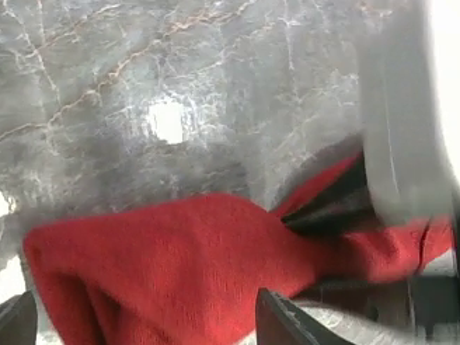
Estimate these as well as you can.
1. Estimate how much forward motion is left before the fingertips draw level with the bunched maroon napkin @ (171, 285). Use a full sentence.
The axial distance from the jaws to the bunched maroon napkin @ (171, 285) is 0.029 m.
